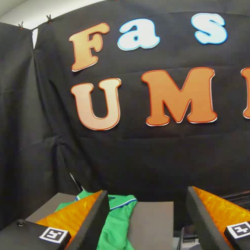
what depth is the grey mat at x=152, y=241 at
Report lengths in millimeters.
About 262 mm from the camera.
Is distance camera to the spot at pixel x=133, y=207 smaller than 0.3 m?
No
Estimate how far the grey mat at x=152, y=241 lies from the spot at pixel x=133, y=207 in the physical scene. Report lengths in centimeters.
14.7 cm
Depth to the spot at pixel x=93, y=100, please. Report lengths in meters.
Maybe 0.999 m.
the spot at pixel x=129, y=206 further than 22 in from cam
No
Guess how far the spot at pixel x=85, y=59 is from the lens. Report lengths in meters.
0.972 m or so.
